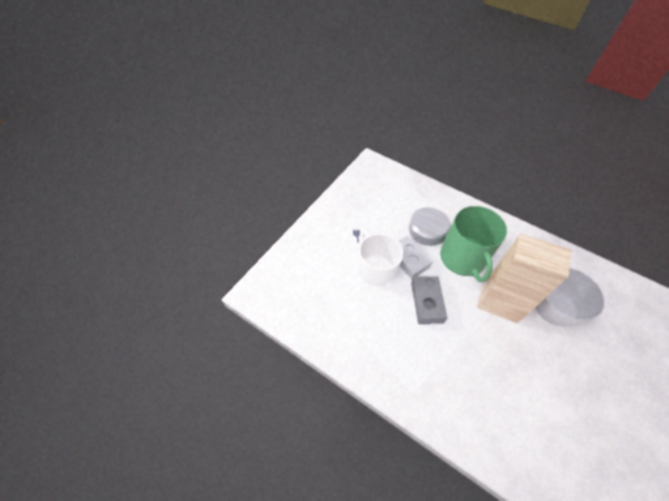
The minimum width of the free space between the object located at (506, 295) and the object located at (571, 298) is 0.9 cm.
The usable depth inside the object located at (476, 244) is 9.8 cm.
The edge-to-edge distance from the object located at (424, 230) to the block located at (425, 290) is 8.4 cm.
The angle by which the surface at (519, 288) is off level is 90 deg.
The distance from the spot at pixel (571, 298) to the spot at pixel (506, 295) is 17.9 cm.
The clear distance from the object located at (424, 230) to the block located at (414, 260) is 1.5 cm.
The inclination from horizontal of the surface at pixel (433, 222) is 0 deg.
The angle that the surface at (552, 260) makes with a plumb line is 90 deg.
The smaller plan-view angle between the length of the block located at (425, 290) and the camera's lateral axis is 88 deg.
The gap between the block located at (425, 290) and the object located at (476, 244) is 4.3 cm.
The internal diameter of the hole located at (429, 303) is 2.5 cm.
